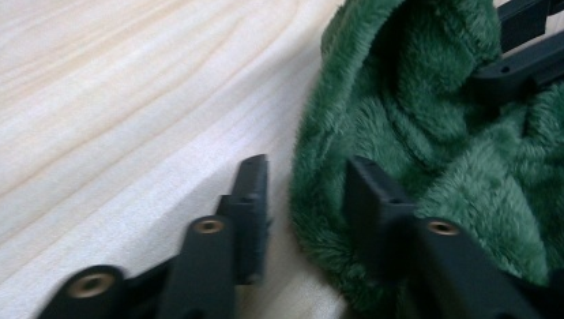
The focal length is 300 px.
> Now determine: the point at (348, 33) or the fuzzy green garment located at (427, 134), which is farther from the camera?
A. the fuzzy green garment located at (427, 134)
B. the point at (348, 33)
A.
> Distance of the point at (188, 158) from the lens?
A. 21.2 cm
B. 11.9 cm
B.
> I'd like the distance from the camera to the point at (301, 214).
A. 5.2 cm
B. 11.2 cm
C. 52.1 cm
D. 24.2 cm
B.
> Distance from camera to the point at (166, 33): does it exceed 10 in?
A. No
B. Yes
A.
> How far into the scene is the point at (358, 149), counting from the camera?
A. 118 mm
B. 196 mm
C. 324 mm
A.
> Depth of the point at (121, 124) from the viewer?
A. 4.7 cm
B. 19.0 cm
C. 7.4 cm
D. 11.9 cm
D.
